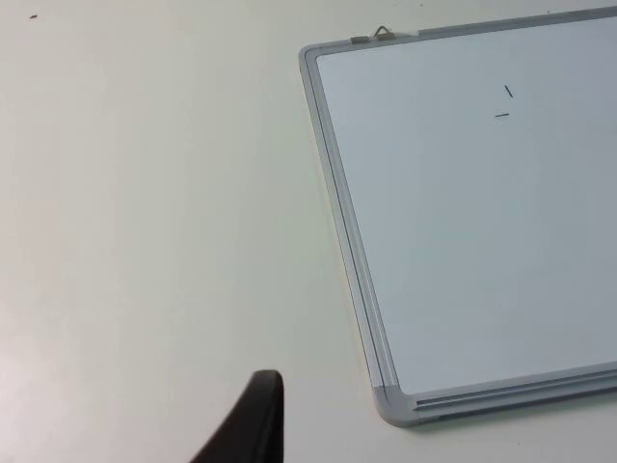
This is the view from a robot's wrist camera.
[request] what depth is pixel (589, 79) at
Give it in inches.
[reply] 22 inches
[request] distance from pixel (414, 249) to pixel (589, 79)? Give it in inches.
[reply] 10 inches
[request] pixel (185, 22) further from lens than pixel (21, 246)
[reply] yes
[request] How far does the camera sit from pixel (400, 322)? Give it in inches.
[reply] 17 inches
[request] need distance pixel (400, 322) to pixel (21, 246)
Give it in inches.
[reply] 12 inches
[request] How far into the scene is pixel (284, 246), counting from the camera? Give it in inches.
[reply] 18 inches
[request] I need to know which is nearer the camera, pixel (414, 249) or pixel (314, 96).
[reply] pixel (414, 249)
